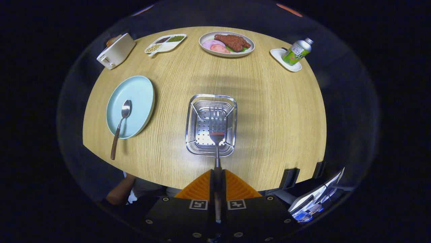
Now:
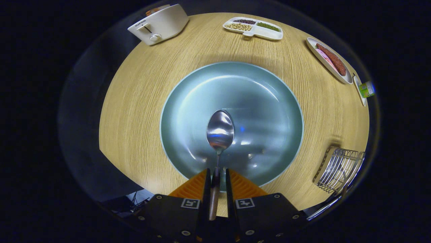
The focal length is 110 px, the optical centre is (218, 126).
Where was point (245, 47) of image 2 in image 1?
[149, 65]
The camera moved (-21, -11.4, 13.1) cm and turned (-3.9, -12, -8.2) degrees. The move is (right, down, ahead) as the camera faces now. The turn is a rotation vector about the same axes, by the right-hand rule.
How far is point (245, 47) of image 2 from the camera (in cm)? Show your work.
In image 1: (149, 65)
Lens distortion: too large to triangulate
Depth by eye ≈ 17.7 cm
